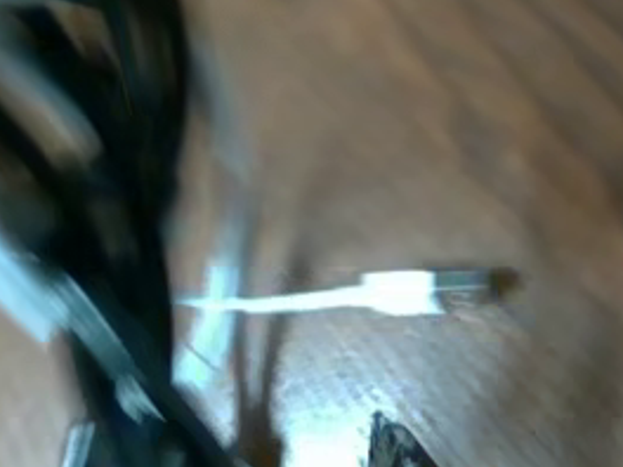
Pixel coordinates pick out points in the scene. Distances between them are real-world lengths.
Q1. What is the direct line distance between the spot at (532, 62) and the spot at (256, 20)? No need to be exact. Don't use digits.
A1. nine centimetres

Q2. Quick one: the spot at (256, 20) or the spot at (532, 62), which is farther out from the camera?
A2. the spot at (256, 20)

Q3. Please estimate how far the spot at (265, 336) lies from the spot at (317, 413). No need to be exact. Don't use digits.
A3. three centimetres

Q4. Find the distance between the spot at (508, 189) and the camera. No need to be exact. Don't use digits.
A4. nineteen centimetres

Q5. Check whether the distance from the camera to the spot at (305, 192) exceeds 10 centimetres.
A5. yes

